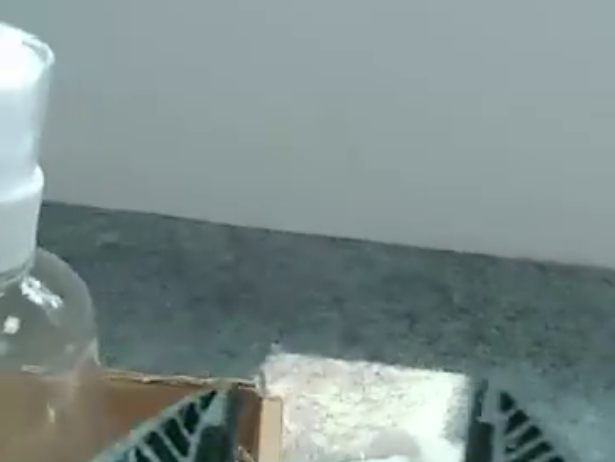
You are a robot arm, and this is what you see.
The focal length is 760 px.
how far away is the spot at <17, 227> from the camera in this shot
[A] 5.2 cm
[B] 14.9 cm
[C] 8.8 cm
B
Depth reading at the spot at <419, 312>?
[A] 66.6 cm
[B] 33.0 cm
B
Report the depth difference of the spot at <127, 224> with respect to the spot at <424, 334>.
[A] 5.5 cm
[B] 11.0 cm
[C] 22.0 cm
[D] 2.7 cm
A
The spot at <269, 275>: less than 20 cm from camera?
[A] Yes
[B] No
B
I need the actual distance from the spot at <103, 337> to the spot at <179, 386>, not the on-screen one.
[A] 17.8 cm
[B] 9.0 cm
B
For my depth test, please say which of the spot at <103, 337> and the spot at <179, 386> is the farther object.
[A] the spot at <103, 337>
[B] the spot at <179, 386>
A
